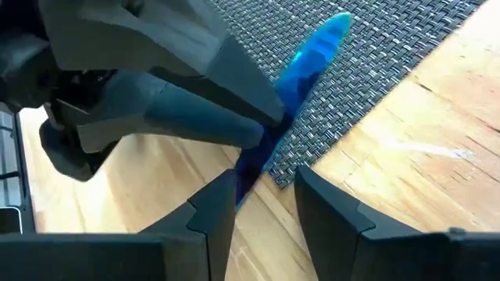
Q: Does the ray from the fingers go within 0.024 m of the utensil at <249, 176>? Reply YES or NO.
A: YES
